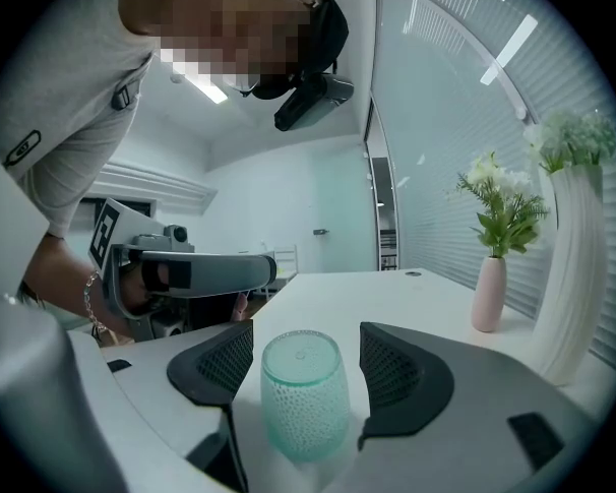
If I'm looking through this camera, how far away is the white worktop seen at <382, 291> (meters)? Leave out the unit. 0.47
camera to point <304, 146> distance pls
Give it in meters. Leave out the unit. 2.28
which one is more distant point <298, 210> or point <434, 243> point <298, 210>
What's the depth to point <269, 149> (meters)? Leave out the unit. 2.42
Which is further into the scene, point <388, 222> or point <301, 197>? point <388, 222>
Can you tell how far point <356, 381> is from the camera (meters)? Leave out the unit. 0.16
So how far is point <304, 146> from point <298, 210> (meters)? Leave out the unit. 1.10
